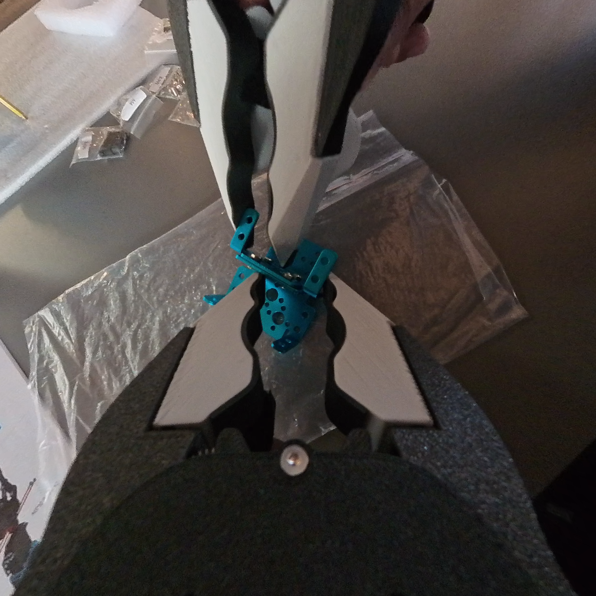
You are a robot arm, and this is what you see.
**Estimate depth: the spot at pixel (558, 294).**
5.2 inches

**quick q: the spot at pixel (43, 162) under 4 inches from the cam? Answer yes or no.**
no

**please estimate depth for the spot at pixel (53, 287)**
8.0 inches

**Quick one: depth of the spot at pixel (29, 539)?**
5.9 inches

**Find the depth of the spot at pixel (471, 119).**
6.7 inches

